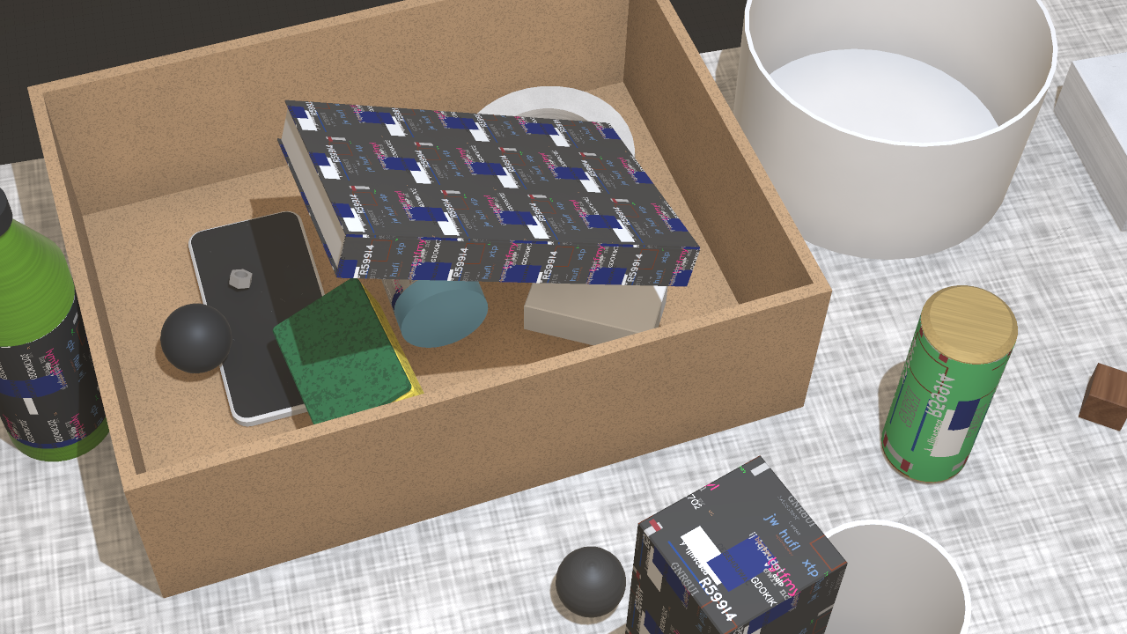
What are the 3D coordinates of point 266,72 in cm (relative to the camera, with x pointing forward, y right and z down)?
(108.1, -18.9, -15.6)

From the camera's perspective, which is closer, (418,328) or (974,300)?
(974,300)

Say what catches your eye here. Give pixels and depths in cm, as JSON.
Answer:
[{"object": "phone", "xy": [257, 306], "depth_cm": 107.4}, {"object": "can", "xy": [948, 382], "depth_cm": 93.4}]

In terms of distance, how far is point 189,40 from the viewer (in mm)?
2490

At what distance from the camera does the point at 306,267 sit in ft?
3.588

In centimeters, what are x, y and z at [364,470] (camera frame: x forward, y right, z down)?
(93.3, -11.0, 8.4)

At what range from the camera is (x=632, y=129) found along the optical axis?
1181mm

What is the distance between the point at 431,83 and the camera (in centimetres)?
114.1

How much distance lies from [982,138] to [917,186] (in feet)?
0.166

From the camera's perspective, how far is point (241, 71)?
107.4 centimetres

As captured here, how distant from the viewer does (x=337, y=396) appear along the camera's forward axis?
98.3 cm

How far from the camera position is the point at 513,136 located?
39.35 inches

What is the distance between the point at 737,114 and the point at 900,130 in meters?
0.128

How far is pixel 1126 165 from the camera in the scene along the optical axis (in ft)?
3.663

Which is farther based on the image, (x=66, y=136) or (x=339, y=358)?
(x=66, y=136)

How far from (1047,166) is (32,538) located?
70.9 centimetres

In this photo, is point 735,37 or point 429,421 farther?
point 735,37

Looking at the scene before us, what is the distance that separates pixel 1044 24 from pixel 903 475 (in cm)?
31.3
